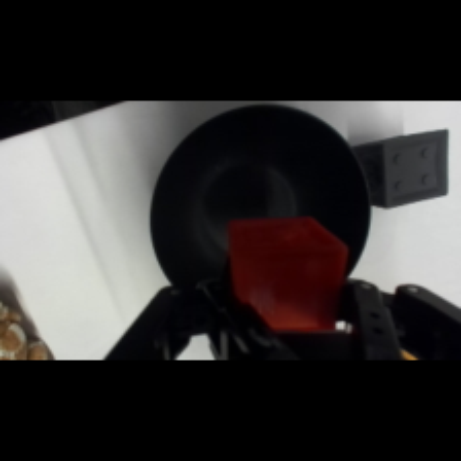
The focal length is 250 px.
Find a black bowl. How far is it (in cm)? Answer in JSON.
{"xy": [260, 161], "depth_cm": 24.8}
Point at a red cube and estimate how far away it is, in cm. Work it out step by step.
Position in the image: (291, 272)
Edge pixels: (233, 274), (344, 274)
Span in the image = 344 − 233 = 111 px
Real span ≈ 5.3 cm
Depth = focal length × real span ÷ span in the image = 250 × 5.3 ÷ 111 = 11.9 cm
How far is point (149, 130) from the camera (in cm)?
23.7
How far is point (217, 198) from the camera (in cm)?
25.2
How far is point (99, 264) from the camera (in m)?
0.260
